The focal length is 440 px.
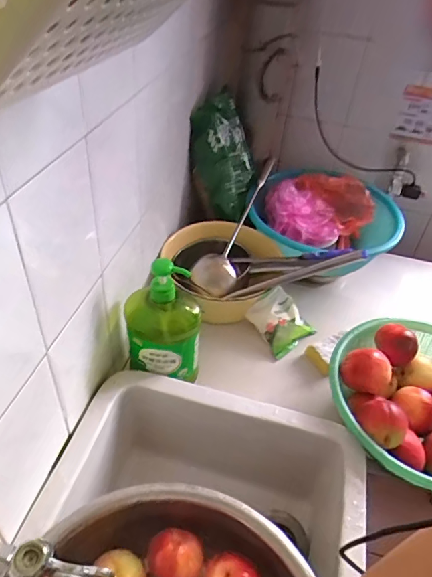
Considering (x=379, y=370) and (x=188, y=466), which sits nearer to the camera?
(x=379, y=370)

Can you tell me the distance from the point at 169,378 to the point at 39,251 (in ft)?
1.08

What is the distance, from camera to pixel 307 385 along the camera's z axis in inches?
31.69

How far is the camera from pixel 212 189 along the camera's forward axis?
0.97 m

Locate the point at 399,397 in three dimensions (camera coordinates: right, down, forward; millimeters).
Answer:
(301, 179, 722)

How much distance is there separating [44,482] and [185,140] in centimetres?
65.7

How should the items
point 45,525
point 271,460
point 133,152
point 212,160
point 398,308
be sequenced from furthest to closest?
point 398,308 → point 212,160 → point 271,460 → point 133,152 → point 45,525

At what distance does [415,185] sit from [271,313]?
0.52 metres

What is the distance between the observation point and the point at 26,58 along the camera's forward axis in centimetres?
19.0

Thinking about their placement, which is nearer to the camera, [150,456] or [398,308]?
[150,456]

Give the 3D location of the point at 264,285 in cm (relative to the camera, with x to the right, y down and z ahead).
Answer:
(8.8, -0.5, 79.6)

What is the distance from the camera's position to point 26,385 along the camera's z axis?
0.49 metres

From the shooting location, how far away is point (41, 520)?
55.0 cm

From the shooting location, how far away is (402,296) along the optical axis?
104.1 cm

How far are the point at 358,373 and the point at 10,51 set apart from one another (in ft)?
2.08

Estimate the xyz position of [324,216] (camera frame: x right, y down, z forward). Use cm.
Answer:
(25.0, -16.7, 102.2)

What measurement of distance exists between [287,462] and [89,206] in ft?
1.67

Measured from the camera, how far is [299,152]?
1135 millimetres

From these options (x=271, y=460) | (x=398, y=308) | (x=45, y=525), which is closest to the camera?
(x=45, y=525)

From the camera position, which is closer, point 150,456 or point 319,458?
point 319,458

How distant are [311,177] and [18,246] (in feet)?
2.46

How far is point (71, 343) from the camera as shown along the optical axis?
0.58m

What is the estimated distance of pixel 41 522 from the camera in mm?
549
